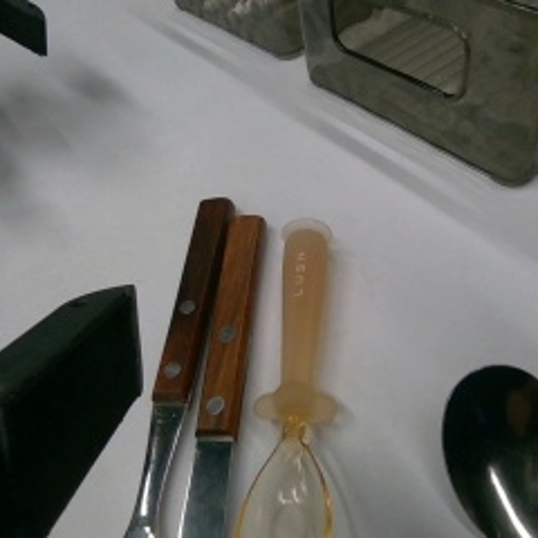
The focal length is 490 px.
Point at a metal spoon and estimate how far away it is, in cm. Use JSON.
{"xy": [507, 456], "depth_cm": 13.3}
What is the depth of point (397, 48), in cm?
29.0
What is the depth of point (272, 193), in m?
0.234
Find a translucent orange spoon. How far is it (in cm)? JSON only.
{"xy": [285, 509], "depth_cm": 14.3}
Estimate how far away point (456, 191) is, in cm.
21.7
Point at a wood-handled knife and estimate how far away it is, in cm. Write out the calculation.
Location: (229, 332)
Endpoints: (204, 374), (242, 379)
Span in the image = sqrt((242 - 204)^2 + (379 - 374)^2) = 38 px
Actual span: about 1.3 cm
Distance = focal length * actual span / span in the image = 490 * 1.3 / 38 = 16.8 cm
